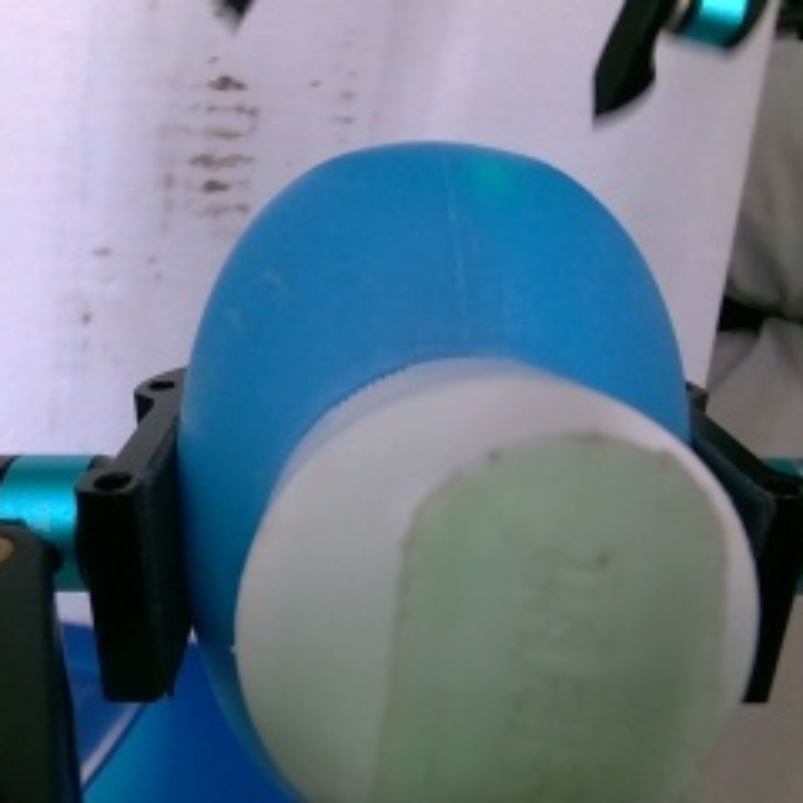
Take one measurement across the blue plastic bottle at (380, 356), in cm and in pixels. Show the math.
Physical size ≈ 6.2 cm
Endpoints: (178, 447), (634, 244)
Apparent size = √((634 - 178)² + (447 - 244)²) = 499 px
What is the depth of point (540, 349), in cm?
7.7
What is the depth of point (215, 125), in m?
0.33
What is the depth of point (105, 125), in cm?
33.0
